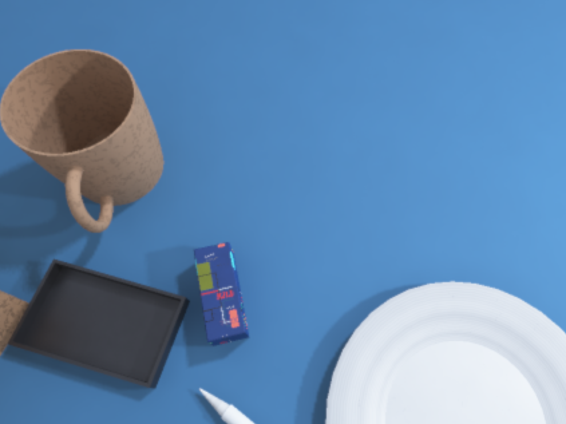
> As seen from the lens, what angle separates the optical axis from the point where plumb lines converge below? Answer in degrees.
24
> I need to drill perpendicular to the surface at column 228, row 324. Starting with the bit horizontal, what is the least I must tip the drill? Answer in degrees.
90
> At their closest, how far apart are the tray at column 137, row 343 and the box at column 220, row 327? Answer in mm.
14
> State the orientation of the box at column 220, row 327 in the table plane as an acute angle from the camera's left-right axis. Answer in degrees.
78
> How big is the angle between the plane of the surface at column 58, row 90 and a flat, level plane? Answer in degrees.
88
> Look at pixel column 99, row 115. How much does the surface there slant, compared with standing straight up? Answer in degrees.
7
